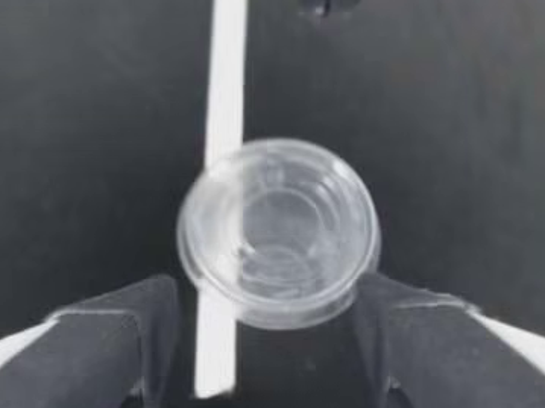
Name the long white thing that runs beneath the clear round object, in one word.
Strip

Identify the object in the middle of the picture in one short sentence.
It is a clear plastic cup.

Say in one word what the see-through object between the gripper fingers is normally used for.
Drinking

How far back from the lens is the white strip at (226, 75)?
27.2 centimeters

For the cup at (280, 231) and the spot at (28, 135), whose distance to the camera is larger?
The spot at (28, 135)

